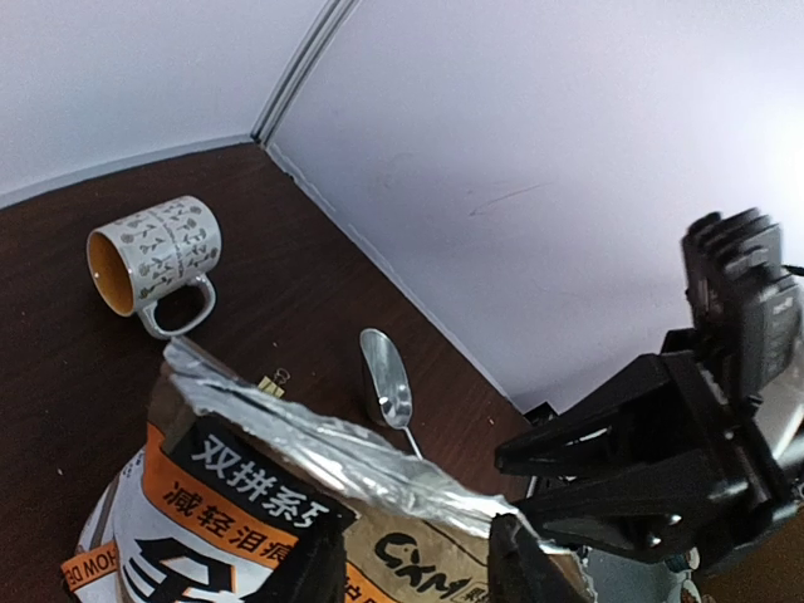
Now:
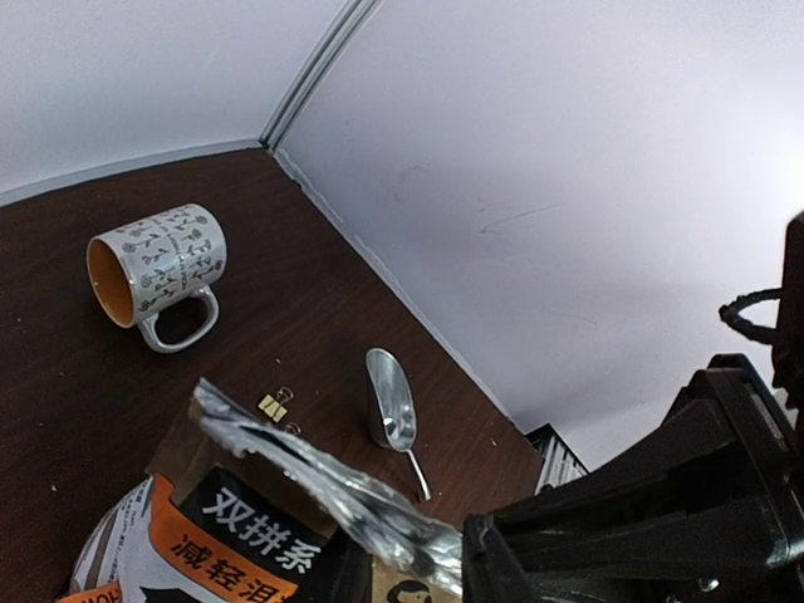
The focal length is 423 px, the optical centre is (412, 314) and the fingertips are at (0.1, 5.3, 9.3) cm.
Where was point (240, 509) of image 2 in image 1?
[227, 455]
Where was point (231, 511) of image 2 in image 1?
[219, 458]
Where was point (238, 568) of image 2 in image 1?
[227, 514]
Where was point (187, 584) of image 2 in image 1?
[180, 532]
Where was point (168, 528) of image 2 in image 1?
[160, 476]
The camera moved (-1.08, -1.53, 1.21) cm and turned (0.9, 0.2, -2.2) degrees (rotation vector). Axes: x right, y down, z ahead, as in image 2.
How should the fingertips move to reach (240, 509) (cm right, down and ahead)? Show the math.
In image 1: (227, 455)
Lens distortion: too large to triangulate
Depth ≈ 10.2 cm
Right of the camera ≈ -4.8 cm
Down from the camera ≈ 5.4 cm
From the fingertips = (right, down, depth) − fingertips = (-4.8, 5.4, 10.2) − (0.1, 5.3, 9.3) = (-4.9, 0.1, 0.9) cm
Between the fingers? maybe
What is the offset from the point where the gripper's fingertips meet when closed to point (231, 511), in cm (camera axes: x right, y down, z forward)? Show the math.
In image 1: (219, 458)
Lens distortion: too large to triangulate
Depth ≈ 10.2 cm
Right of the camera ≈ -5.0 cm
Down from the camera ≈ 5.5 cm
From the fingertips = (right, down, depth) − fingertips = (-5.0, 5.5, 10.2) − (0.1, 5.3, 9.3) = (-5.1, 0.2, 0.9) cm
Between the fingers? no
